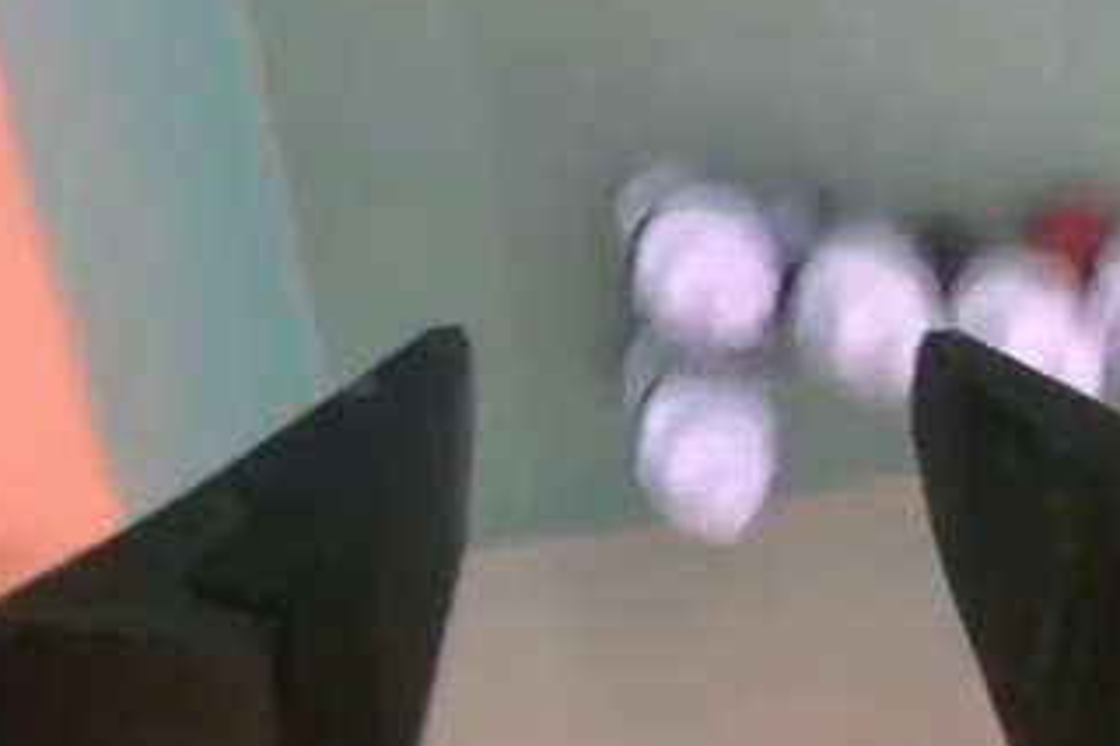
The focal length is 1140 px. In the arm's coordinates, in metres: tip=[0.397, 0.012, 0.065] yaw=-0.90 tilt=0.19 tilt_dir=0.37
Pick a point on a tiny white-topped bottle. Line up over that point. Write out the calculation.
Tiny white-topped bottle: pixel (701, 239)
Going straight down, the gripper lands at: (656, 301)
Gap right in the picture ≈ 0.007 m
Gap up in the picture ≈ 0.009 m
Picture right, in the arm's axes = (cos(yaw), sin(yaw)) = (cos(-0.90), sin(-0.90)) = (0.622, -0.783)
Picture up, in the arm's axes = (-sin(yaw), cos(yaw)) = (0.783, 0.622)
Move = gap right · picture right + gap up · picture up = 0.007 · (0.622, -0.783) + 0.009 · (0.783, 0.622) = (0.011, 0.000) m
New position = tip + move = (0.397, 0.012) + (0.011, 0.000) = (0.408, 0.012) m
Length of the move = √(0.011² + 0.000²) = 0.011 m
Lined up to begin with (within 0.02 m)? 0.011 < 0.02, so yes
